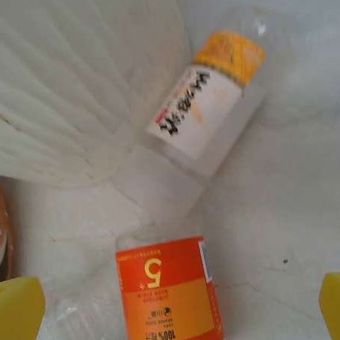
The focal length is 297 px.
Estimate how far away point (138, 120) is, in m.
0.203
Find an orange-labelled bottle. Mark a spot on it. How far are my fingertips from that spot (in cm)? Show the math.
Where the fingertips would meet: at (180, 290), depth ≈ 9.3 cm
Orange-labelled bottle: at (168, 299), depth ≈ 16.1 cm
Forward = object depth - fingertip depth = 16.1 - 9.3 = 6.8 cm
Right of the fingertips ≈ -0.6 cm
Down from the fingertips ≈ 3.1 cm
Distance = √(forward² + right² + down²) = √(6.8² + (-0.6)² + 3.1²) = 7.5 cm
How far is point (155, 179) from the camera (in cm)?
19.0
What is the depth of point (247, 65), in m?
0.186
